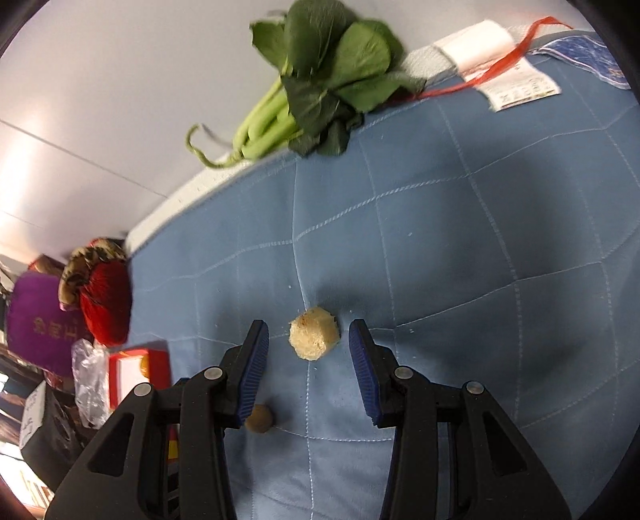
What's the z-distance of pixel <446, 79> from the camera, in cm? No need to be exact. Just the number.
13
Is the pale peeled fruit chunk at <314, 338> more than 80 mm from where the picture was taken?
Yes
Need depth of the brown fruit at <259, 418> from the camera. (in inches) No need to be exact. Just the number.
6
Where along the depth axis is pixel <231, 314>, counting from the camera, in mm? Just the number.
201
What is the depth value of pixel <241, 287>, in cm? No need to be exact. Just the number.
20
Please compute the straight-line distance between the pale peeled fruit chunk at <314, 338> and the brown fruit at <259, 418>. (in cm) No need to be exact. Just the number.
8
